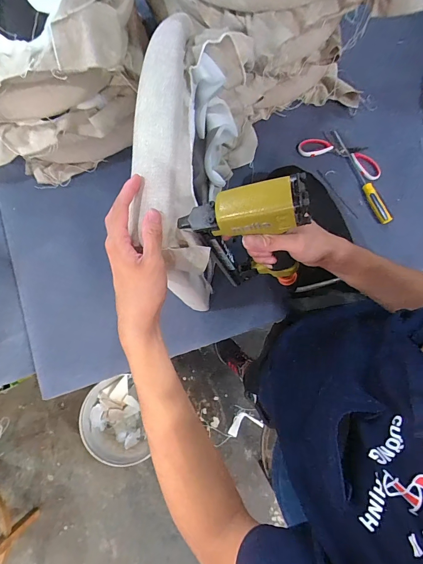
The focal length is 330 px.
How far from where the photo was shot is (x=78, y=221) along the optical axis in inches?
33.57

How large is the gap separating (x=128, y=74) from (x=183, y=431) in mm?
756

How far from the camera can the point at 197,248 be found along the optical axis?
378 mm

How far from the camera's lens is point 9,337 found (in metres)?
0.795

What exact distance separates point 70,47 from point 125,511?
1604mm

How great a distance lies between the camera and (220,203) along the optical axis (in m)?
0.352

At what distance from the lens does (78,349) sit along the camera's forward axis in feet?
2.498

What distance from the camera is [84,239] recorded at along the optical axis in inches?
33.31

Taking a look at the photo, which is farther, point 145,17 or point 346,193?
point 145,17

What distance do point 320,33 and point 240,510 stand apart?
2.750 ft

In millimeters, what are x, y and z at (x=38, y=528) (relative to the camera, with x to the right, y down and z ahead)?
(-722, 1027, 1359)

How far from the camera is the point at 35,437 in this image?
1434mm

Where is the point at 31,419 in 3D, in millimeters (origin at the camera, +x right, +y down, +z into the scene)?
(-796, 607, 1442)

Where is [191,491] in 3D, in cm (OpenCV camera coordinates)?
(-2.0, 20.9, 32.5)

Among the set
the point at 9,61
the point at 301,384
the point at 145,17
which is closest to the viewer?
the point at 301,384

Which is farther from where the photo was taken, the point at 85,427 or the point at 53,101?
the point at 85,427

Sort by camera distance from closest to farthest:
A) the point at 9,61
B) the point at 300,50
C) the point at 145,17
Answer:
the point at 9,61, the point at 300,50, the point at 145,17

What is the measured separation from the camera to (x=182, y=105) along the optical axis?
0.431 metres

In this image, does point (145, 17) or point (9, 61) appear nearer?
point (9, 61)

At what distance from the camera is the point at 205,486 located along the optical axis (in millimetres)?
330

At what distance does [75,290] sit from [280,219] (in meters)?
0.640

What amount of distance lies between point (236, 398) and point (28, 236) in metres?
1.055

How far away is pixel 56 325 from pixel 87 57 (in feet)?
1.868
